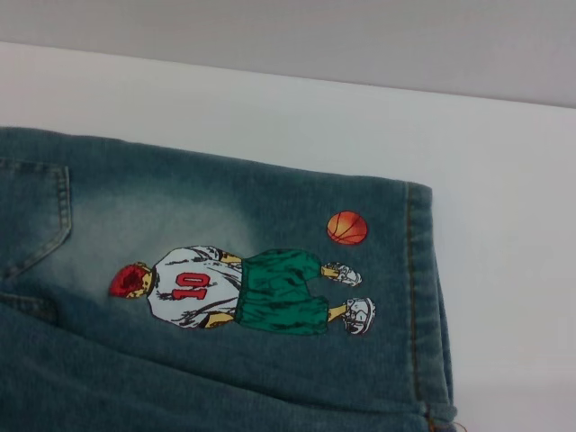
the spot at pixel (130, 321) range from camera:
33 cm
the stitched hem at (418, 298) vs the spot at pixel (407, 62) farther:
the spot at pixel (407, 62)
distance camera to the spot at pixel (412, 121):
44 cm
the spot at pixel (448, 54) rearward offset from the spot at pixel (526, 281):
8 cm
